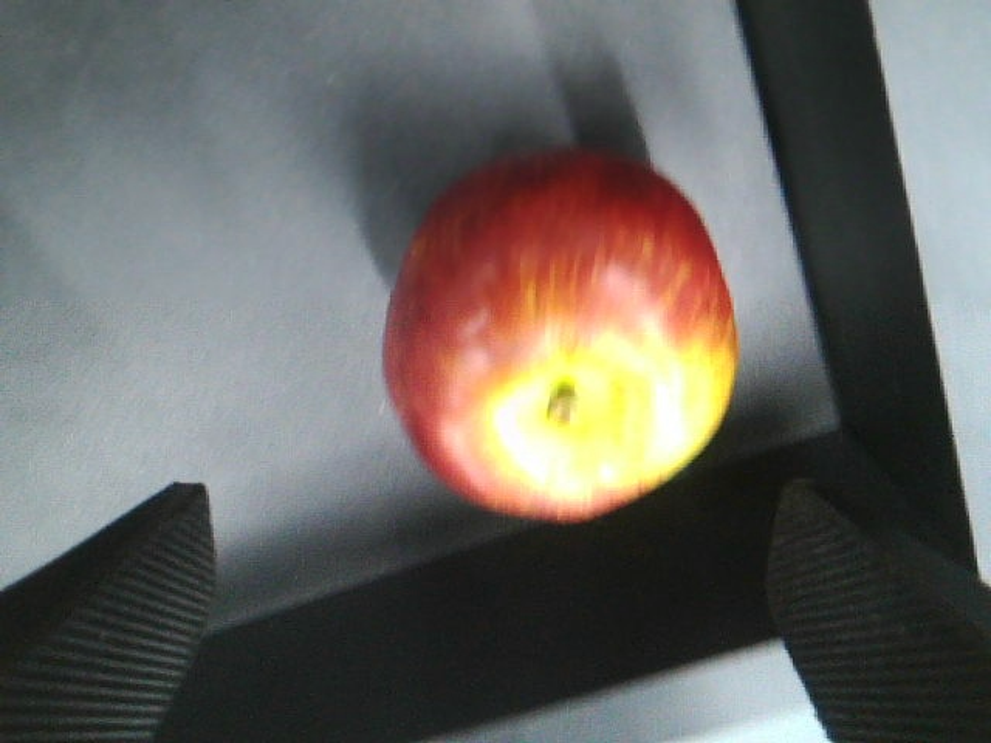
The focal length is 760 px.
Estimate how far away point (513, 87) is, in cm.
18.8
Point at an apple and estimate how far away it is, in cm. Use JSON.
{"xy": [559, 344], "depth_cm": 13.5}
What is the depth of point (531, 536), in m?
0.23
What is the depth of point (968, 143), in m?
0.14
